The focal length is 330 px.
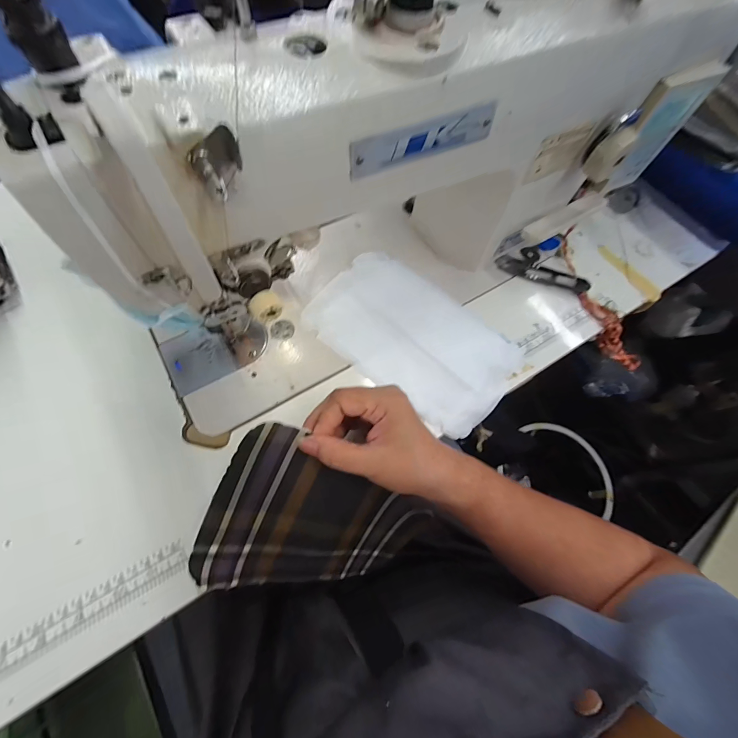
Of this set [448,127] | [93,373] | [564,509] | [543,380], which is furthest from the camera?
[543,380]

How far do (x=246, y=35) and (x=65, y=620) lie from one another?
0.40m

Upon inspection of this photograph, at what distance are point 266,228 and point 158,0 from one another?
1373 mm

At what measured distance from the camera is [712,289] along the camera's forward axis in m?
0.61

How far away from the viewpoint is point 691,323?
28.58 inches

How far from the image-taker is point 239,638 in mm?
374

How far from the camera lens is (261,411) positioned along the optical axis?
1.055 feet

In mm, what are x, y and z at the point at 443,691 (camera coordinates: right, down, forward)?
(40, 172, 178)

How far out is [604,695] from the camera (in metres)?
0.16

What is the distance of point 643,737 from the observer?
14.9 centimetres

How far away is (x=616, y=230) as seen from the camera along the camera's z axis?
432mm

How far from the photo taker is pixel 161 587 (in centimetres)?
25.8

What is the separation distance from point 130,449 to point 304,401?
0.509 ft

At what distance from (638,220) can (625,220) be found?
0.04 m

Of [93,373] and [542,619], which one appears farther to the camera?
[93,373]

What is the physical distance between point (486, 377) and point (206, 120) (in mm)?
299

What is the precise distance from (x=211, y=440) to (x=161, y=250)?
184mm

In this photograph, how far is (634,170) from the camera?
367 millimetres

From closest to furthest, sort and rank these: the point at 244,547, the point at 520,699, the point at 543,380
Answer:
1. the point at 520,699
2. the point at 244,547
3. the point at 543,380

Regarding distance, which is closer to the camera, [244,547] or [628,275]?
[244,547]

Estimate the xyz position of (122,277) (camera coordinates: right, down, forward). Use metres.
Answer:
(-0.133, -0.050, 0.181)

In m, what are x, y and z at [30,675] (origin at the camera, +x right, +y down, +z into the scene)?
(-0.237, 0.214, 0.234)

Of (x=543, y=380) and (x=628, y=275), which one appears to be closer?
(x=628, y=275)
